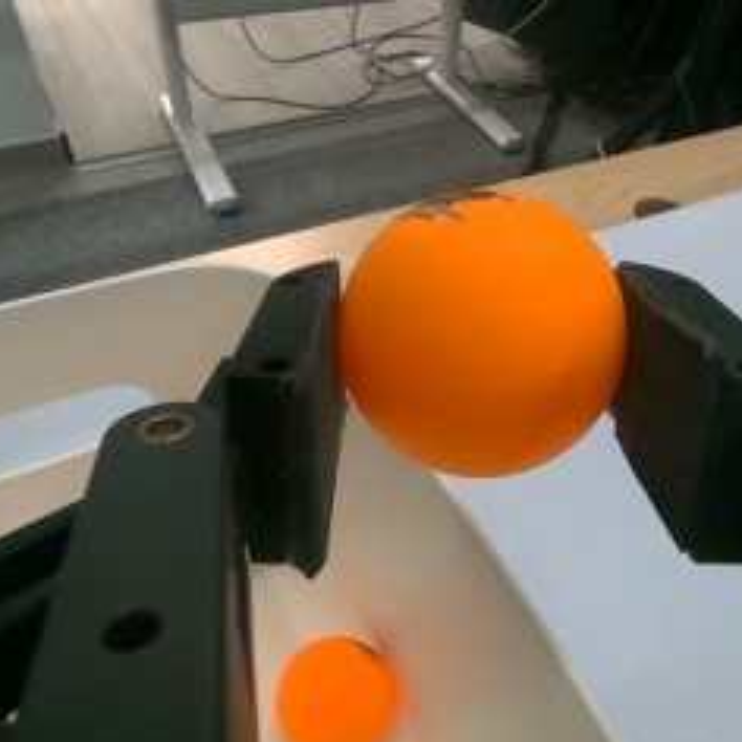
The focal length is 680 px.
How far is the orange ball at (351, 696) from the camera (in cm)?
22.9
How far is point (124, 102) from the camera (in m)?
1.828
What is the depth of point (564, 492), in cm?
32.6
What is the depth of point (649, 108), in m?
1.566
